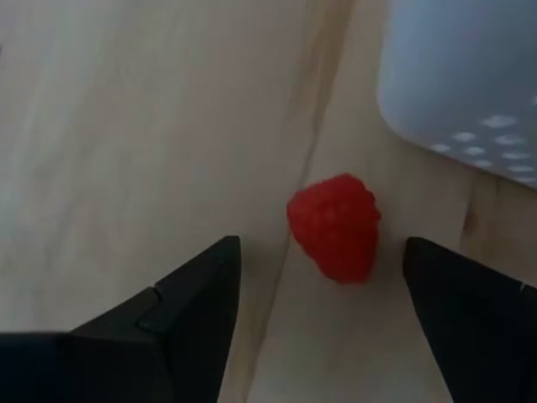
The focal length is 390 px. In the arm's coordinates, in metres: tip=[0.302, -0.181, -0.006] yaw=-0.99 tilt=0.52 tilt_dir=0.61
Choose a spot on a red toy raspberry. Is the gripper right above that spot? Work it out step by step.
Red toy raspberry: pixel (334, 226)
Where the gripper would land: (325, 258)
Gap right in the image ≈ 0.002 m
Gap up in the image ≈ 0.008 m
Image right, in the arm's axes = (cos(yaw), sin(yaw)) = (cos(-0.99), sin(-0.99)) = (0.549, -0.836)
Image up, in the arm's axes = (-sin(yaw), cos(yaw)) = (0.836, 0.549)
Move = gap right × image right + gap up × image up = 0.002 × (0.549, -0.836) + 0.008 × (0.836, 0.549) = (0.008, 0.003) m
Target = tip + move = (0.302, -0.181) + (0.008, 0.003) = (0.310, -0.178) m
Distance to move = √(0.008² + 0.003²) = 0.009 m
Lined up (within 0.02 m)? 0.009 < 0.02, so yes
